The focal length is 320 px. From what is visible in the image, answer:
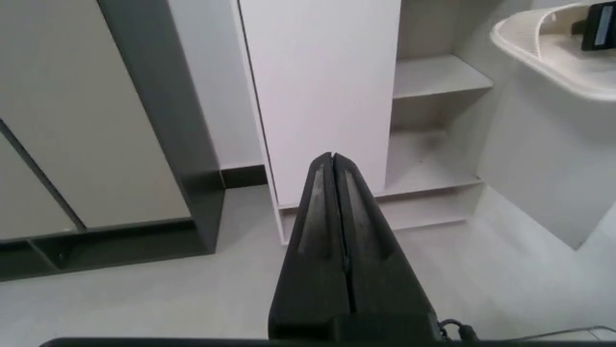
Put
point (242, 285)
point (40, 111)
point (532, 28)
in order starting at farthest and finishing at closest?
point (242, 285), point (40, 111), point (532, 28)

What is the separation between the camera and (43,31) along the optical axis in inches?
18.47

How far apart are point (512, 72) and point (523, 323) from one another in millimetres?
513

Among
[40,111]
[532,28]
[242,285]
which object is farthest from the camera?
[242,285]

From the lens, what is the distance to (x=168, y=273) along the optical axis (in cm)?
79.4

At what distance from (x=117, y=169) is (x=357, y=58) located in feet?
1.683

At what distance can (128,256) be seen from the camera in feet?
2.702

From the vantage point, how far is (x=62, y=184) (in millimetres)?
641

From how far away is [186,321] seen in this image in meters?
0.696

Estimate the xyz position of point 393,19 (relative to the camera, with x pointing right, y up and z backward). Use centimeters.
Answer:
(13.9, 25.4, -50.1)

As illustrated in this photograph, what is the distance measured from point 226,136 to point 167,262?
0.385m

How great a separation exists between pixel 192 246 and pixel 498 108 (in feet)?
2.617

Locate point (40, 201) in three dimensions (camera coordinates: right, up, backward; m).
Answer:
(-0.565, -0.051, -0.660)

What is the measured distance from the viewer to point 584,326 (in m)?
0.637

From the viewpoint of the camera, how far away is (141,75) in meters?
0.544

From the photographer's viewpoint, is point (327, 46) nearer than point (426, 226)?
Yes

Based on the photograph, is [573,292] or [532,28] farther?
[573,292]

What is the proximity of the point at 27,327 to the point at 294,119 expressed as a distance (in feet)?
2.555

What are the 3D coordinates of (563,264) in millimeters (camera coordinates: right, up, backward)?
(610, -206, -737)

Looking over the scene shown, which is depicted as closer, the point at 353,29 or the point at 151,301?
the point at 353,29

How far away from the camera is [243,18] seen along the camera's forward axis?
48.0cm

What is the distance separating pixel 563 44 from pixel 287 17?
0.374 meters

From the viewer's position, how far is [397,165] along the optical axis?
81.5 cm
